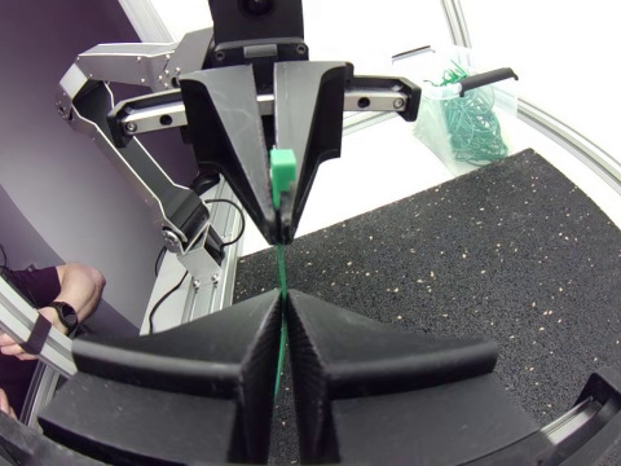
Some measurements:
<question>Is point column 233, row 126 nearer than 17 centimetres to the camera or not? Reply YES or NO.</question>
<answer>YES</answer>
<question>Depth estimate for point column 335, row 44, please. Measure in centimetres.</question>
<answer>62.9 centimetres</answer>
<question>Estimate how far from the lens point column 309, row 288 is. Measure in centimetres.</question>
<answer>41.0 centimetres</answer>
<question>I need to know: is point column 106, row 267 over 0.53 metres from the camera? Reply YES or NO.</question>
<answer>YES</answer>
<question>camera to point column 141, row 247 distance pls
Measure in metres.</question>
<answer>1.575 metres</answer>
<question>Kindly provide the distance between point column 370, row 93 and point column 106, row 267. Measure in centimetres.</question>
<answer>158.8 centimetres</answer>
